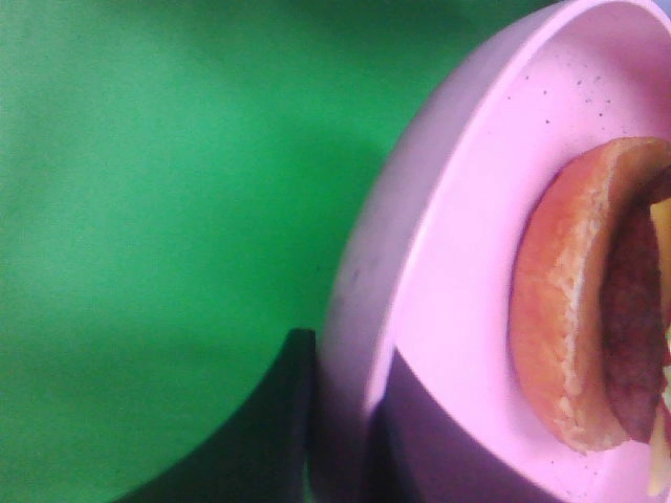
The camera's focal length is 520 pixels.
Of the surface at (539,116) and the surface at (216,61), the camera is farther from the surface at (216,61).
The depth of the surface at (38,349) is 20.2 cm.
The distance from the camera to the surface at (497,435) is 15.8 cm.
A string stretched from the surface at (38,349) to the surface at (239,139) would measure 12.0 cm.
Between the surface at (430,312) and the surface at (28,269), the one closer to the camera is the surface at (430,312).
